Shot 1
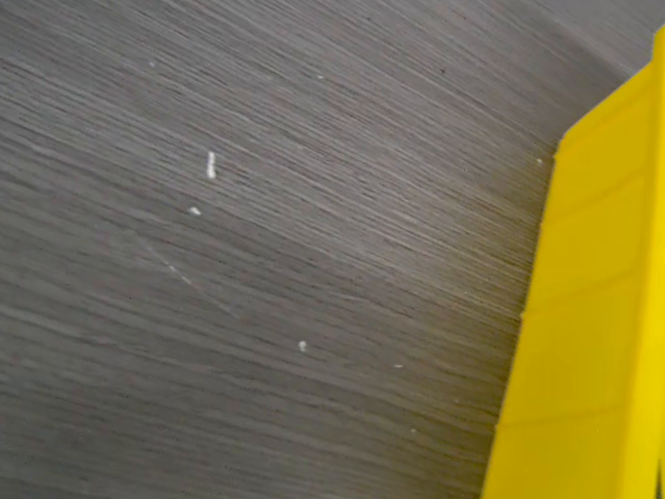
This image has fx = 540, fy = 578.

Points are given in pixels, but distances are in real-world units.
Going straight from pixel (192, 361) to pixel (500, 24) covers 23.9cm.
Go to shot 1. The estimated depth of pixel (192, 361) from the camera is 17.1cm.
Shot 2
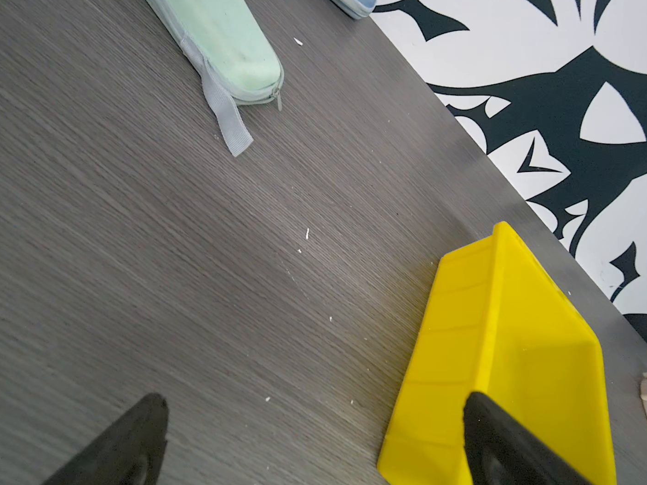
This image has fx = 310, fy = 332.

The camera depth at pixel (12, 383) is 13.0cm.
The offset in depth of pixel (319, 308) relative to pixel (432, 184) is -17.2cm.
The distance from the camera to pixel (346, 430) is 22.2cm.
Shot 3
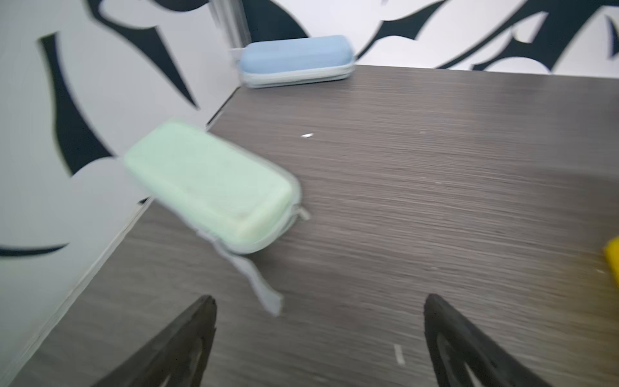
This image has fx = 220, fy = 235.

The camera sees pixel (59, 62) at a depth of 19.6cm.
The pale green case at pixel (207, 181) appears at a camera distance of 17.7cm.
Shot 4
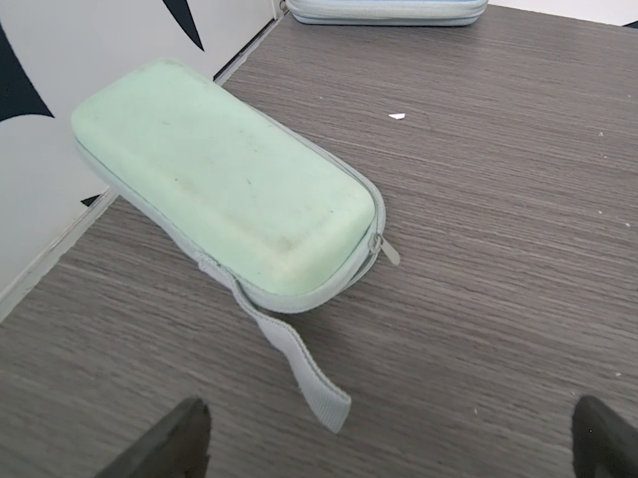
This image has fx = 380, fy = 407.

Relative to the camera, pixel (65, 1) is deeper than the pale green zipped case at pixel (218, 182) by 7.7cm.
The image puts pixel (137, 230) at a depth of 22.2cm.
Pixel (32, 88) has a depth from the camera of 25.3cm.
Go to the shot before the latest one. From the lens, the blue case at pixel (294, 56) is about 31.9cm away.
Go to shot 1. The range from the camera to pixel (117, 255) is 17.4cm.
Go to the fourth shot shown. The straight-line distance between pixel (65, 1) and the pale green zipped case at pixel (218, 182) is 17.7cm.
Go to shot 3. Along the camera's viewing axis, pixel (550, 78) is 33.7cm out.
